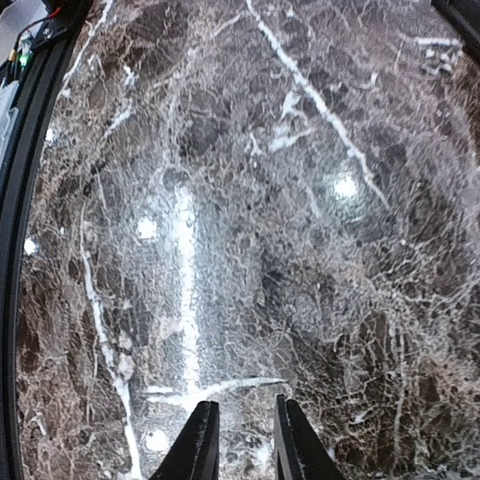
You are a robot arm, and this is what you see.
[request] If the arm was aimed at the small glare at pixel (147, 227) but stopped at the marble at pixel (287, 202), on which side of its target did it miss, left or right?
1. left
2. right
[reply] 2
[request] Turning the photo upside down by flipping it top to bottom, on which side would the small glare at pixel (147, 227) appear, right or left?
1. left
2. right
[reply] 1
